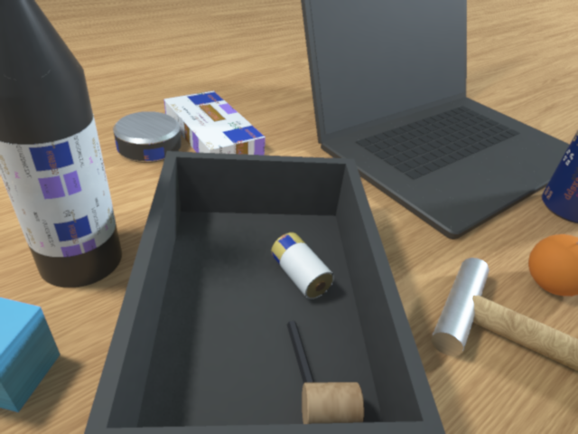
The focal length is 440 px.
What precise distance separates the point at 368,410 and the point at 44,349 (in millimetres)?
247

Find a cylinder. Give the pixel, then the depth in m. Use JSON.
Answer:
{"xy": [332, 403], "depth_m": 0.304}

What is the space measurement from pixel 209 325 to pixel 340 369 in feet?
0.385

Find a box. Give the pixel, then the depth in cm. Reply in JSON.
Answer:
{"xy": [214, 125], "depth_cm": 60.7}

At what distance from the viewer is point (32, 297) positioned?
0.392 meters

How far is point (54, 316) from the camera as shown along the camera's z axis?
1.241 feet

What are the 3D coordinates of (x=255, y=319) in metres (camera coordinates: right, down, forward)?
(-0.030, 0.091, 0.390)

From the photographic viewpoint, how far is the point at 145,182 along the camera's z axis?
0.541 metres

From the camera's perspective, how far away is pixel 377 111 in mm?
683

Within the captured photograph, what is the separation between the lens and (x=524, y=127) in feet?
2.387

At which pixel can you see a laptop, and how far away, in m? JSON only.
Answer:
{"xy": [418, 112], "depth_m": 0.739}

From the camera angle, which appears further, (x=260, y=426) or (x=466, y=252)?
(x=466, y=252)

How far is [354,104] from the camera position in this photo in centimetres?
65.2

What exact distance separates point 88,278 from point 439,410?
322 mm

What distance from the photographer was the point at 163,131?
0.570m

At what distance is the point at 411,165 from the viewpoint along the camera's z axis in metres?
0.602

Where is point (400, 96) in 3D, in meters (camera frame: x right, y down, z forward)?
(0.179, -0.194, 0.707)

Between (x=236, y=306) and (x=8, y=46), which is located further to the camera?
(x=236, y=306)

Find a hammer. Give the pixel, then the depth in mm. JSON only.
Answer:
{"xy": [494, 320], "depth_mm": 392}

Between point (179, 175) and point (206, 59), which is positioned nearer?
point (179, 175)

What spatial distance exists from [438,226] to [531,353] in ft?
0.550
